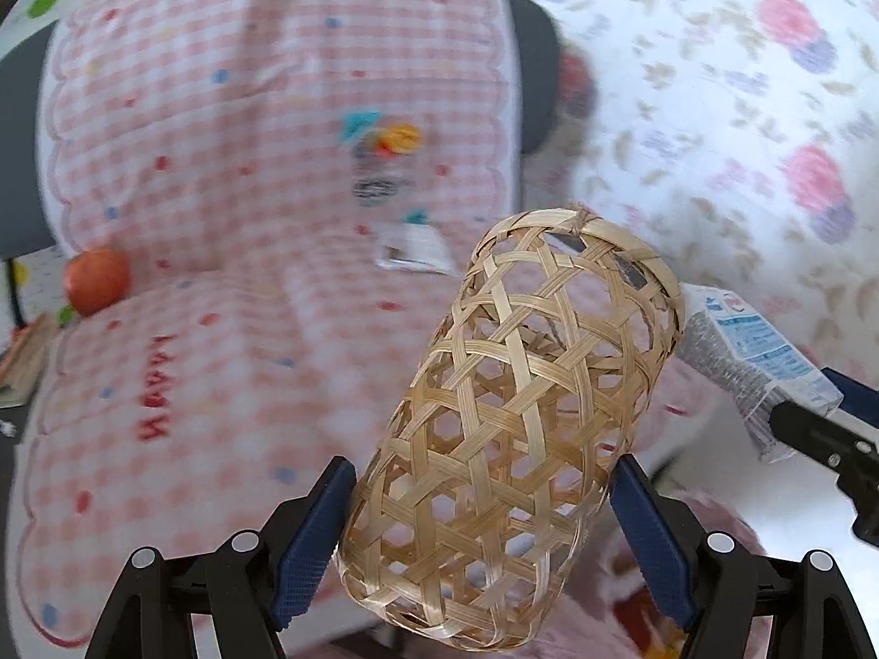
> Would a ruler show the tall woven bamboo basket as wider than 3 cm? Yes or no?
yes
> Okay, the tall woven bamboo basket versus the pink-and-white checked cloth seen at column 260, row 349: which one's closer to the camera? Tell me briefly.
That would be the tall woven bamboo basket.
